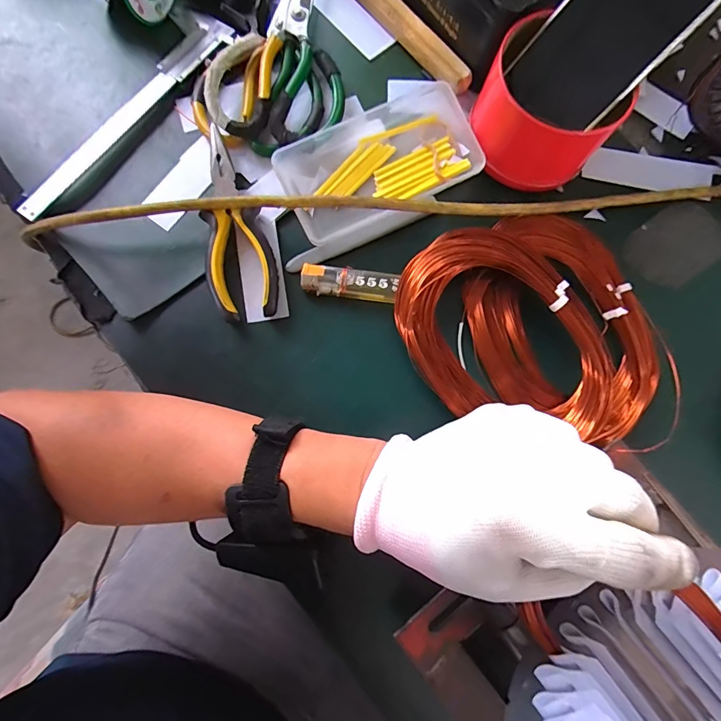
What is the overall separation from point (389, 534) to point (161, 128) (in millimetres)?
370

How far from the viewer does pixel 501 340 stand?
0.32 meters

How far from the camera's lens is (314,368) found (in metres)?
0.30

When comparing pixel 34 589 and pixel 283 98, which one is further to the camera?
pixel 34 589

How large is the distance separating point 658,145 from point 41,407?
0.52 meters

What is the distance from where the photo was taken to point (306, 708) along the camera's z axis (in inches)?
15.11

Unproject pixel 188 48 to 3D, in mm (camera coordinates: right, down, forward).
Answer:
(-150, -273, 354)

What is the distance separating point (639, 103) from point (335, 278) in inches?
12.41

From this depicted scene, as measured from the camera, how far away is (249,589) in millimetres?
410

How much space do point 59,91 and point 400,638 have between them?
51.7 cm

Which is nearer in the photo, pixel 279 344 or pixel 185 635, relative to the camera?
pixel 279 344

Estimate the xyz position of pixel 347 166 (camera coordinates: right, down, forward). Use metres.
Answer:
(-0.010, -0.159, 0.332)

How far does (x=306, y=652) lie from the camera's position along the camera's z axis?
40.2 cm

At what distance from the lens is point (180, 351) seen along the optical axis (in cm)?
30.5

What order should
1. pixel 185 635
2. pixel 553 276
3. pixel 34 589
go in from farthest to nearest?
pixel 34 589
pixel 185 635
pixel 553 276

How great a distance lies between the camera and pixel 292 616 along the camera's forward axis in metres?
0.41

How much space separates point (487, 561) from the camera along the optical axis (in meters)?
0.17

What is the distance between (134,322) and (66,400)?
7.6 centimetres

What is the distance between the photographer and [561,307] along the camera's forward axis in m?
0.28

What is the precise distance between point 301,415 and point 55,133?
12.76 inches

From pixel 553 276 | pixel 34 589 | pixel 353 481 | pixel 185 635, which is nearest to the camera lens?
pixel 353 481

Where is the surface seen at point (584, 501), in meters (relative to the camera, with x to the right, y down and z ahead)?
(0.093, 0.059, 0.168)

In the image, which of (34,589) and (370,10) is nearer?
(370,10)
